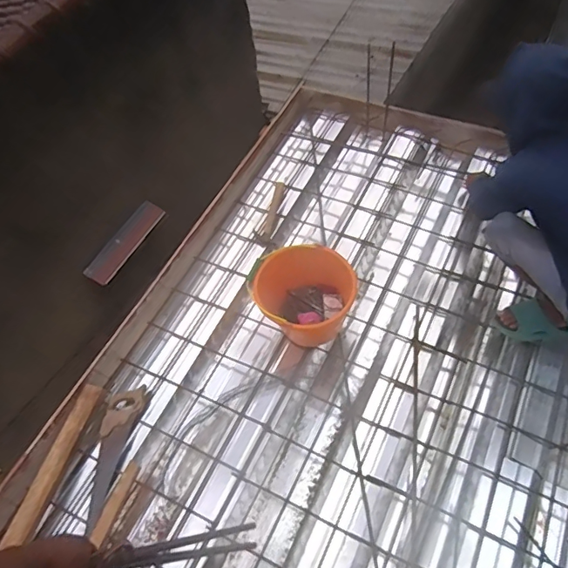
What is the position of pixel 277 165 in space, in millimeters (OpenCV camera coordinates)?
(-26, -486, 2017)

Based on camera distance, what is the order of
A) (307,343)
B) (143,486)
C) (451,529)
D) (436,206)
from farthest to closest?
(436,206) → (307,343) → (143,486) → (451,529)

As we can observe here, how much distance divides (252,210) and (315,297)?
0.542 meters

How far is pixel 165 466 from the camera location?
1.383m

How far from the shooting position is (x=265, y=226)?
1816mm

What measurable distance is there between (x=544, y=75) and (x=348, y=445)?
3.525 feet

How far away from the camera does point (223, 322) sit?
1637 millimetres

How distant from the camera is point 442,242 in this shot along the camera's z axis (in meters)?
1.690

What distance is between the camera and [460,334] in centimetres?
155.8

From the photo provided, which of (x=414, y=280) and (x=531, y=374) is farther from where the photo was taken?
(x=414, y=280)

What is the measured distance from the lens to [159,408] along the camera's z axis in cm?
148.5

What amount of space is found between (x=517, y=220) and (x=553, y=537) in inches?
32.41

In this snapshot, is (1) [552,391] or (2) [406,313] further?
(2) [406,313]

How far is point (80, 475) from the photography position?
1.383 meters

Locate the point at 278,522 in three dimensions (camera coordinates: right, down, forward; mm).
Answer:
(-15, 633, 1285)

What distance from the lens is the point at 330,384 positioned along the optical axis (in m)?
1.500

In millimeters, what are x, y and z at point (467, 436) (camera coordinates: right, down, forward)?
(529, 441, 1377)

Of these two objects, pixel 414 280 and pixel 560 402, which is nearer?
pixel 560 402

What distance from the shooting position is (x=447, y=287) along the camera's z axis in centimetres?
159.0

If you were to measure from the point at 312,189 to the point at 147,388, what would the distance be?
0.944 metres

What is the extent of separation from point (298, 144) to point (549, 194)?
108.7 centimetres

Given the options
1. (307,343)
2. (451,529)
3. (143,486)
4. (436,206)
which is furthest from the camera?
(436,206)

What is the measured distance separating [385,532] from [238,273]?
0.928 meters
